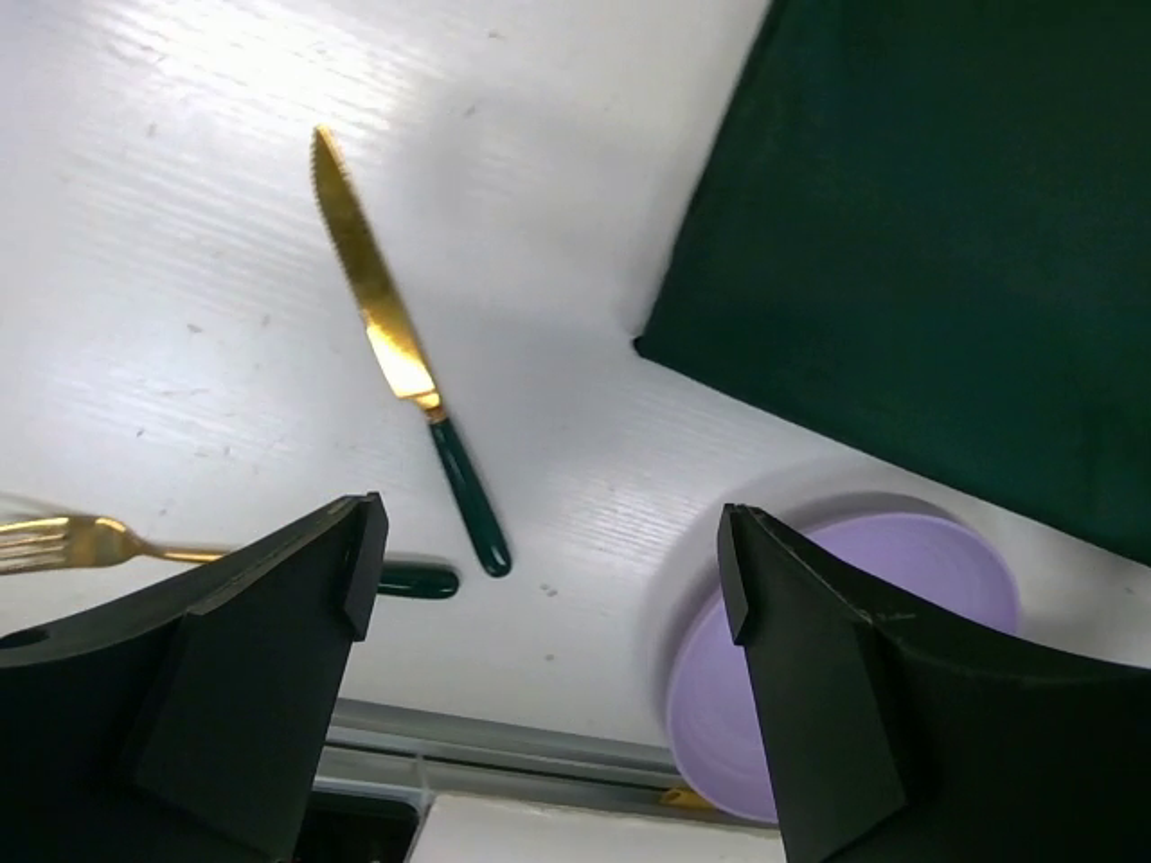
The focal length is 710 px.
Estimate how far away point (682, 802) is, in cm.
42.1
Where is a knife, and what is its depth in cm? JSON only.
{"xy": [389, 328], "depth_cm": 27.7}
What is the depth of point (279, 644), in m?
0.11
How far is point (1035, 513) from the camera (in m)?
0.36
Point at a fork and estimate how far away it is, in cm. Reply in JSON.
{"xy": [58, 540], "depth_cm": 28.4}
